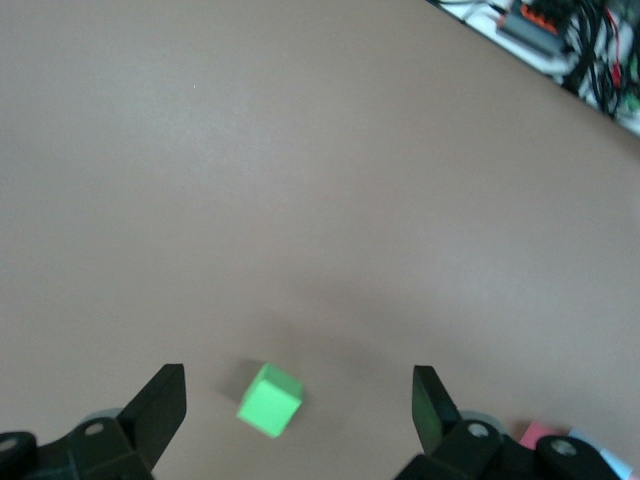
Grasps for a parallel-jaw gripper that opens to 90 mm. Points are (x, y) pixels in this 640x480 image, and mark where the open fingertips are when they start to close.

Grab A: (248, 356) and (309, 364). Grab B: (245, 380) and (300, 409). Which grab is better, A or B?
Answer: B

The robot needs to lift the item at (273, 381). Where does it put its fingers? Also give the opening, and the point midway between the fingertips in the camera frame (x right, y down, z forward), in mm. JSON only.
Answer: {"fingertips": [[243, 384], [295, 415]], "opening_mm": 87, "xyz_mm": [-76, 222, 549]}

